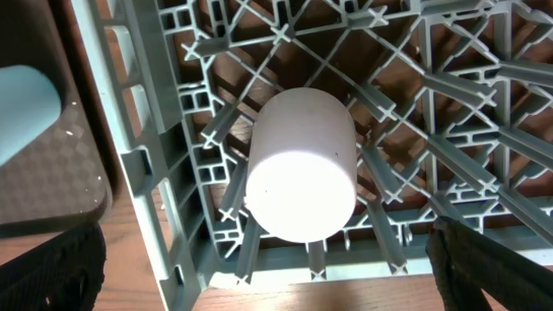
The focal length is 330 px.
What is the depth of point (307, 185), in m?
0.165
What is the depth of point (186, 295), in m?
0.252
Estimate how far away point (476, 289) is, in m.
0.072
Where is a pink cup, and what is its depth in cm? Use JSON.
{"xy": [300, 165], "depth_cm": 16.3}
